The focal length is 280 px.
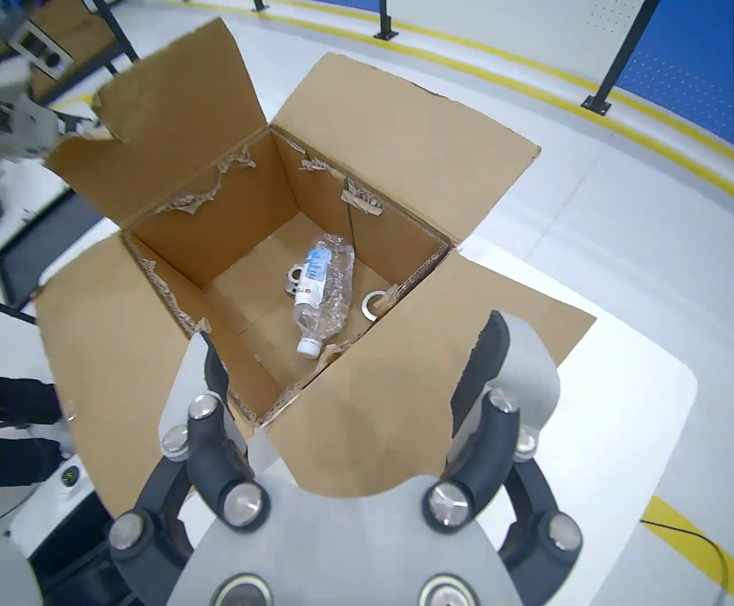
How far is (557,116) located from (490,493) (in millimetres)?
2057

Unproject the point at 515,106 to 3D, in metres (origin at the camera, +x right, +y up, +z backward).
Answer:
(0.888, 1.107, -1.524)

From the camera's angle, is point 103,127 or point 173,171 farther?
point 173,171

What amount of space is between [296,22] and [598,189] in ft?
8.27

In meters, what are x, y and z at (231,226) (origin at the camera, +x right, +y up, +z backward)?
(-0.199, 0.110, -0.422)

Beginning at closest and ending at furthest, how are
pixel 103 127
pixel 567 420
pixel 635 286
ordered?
pixel 103 127 < pixel 567 420 < pixel 635 286

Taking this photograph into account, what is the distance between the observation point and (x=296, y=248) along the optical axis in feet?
1.54

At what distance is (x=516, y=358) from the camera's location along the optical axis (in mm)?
79

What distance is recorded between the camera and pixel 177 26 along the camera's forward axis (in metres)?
2.08

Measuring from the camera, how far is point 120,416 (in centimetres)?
22.0

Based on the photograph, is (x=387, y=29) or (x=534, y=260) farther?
(x=387, y=29)

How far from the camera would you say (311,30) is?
201.7 centimetres

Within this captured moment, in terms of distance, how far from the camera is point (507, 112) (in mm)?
1509

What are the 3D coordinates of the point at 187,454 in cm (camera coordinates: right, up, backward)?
(-4.4, -3.9, -6.9)

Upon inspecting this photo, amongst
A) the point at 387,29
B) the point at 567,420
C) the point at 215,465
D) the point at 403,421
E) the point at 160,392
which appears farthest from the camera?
the point at 387,29

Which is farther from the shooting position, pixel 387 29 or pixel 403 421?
pixel 387 29

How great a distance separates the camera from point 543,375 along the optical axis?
78 mm

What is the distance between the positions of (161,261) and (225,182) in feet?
0.44

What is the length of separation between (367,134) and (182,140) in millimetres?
219

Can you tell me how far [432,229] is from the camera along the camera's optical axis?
26.7 cm

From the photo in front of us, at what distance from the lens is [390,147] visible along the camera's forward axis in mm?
297

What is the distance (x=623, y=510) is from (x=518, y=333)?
38.2 cm

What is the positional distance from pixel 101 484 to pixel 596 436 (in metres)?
0.49
